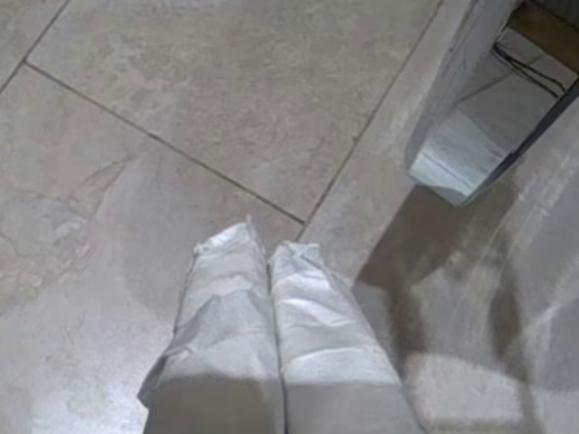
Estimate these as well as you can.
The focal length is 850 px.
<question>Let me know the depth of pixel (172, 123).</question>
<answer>87.5 cm</answer>
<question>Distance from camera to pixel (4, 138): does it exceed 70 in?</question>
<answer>no</answer>
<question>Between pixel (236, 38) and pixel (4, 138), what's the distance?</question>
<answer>26.5 cm</answer>
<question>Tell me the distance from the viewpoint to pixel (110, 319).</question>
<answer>79.6 cm</answer>
